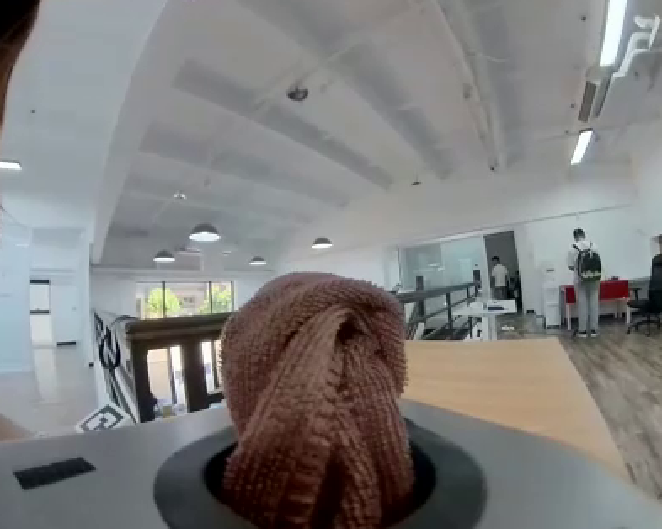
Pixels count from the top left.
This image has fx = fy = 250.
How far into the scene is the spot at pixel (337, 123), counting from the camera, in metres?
4.056 m

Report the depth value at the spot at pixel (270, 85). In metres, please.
2.980 m

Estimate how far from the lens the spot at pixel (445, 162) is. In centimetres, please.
547.3 cm

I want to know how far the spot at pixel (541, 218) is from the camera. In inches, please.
192.4 in

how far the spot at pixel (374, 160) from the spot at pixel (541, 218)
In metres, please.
4.108 m

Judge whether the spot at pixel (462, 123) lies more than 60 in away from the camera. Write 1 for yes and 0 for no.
1

